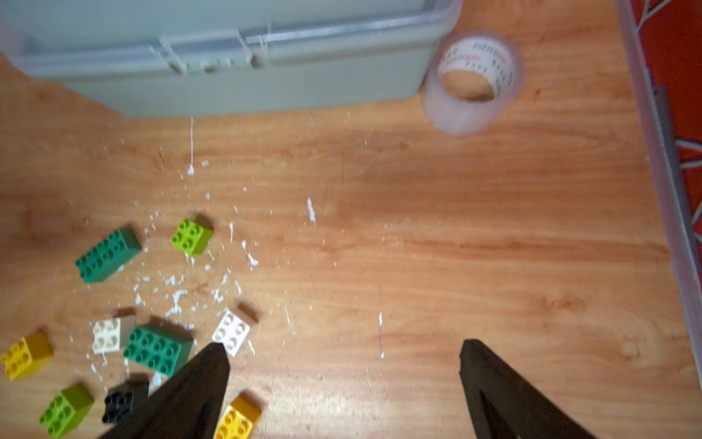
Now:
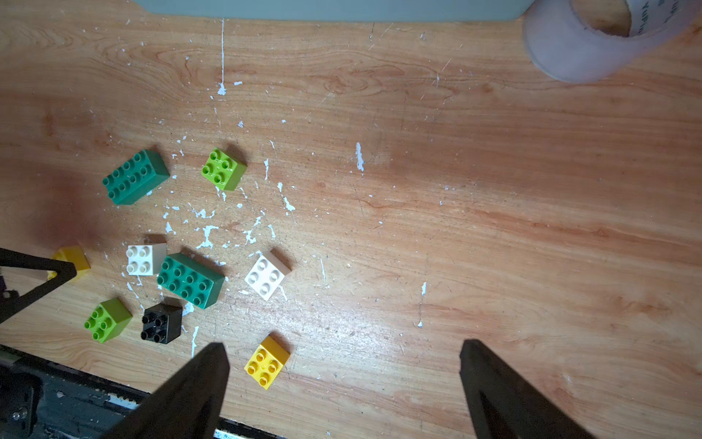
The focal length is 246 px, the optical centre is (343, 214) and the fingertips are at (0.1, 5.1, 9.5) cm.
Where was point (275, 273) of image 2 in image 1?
[241, 326]
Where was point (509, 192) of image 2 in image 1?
[435, 222]
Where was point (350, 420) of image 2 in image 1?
out of view
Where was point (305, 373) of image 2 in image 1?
[277, 432]
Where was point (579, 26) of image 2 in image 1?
[450, 99]
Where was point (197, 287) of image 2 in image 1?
[164, 354]
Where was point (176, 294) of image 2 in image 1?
[142, 365]
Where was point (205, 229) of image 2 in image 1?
[174, 295]
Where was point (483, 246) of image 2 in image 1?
[424, 271]
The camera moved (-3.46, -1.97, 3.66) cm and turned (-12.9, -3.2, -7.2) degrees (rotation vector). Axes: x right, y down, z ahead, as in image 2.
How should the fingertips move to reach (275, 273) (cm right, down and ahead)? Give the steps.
Same point in image 1: (241, 326)
Lens distortion: small
Corrected for the turn = (241, 326) rotated by (12.9, 3.2, 7.2) degrees = (254, 252)
Shift in x = 254 - 275 = -21 px
Pixels from centre = 254 - 343 = -89 px
Depth = (focal length * move right - pixels from centre * move ahead) / shift = (246 * (-3.46) - (-89) * 3.66) / (-21) = (-851.16 - (-325.74)) / (-21) = -525.42 / (-21) = 25.0 cm
Right of the camera ~ -6.9 cm
Down from the camera ~ 5.7 cm
Offset = (right, down, depth) - fingertips = (-6.9, 5.7, 25.0) - (0.1, 5.1, 9.5) = (-7.0, 0.6, 15.5) cm
Between the fingers? no
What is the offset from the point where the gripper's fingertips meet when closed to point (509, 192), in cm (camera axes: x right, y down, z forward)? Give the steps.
Same point in image 1: (435, 222)
Lens distortion: small
Corrected for the turn = (435, 222) rotated by (12.9, 3.2, 7.2) degrees = (454, 179)
Shift in x = 454 - 509 = -55 px
Pixels from centre = 454 - 343 = 111 px
Depth = (focal length * move right - pixels from centre * move ahead) / shift = (246 * (-3.46) - 111 * 3.66) / (-55) = (-851.16 - 406.26) / (-55) = -1257.42 / (-55) = 22.9 cm
Right of the camera ~ 15.5 cm
Down from the camera ~ -1.9 cm
Offset = (right, down, depth) - fingertips = (15.5, -1.9, 22.9) - (0.1, 5.1, 9.5) = (15.4, -7.0, 13.4) cm
Between the fingers? no
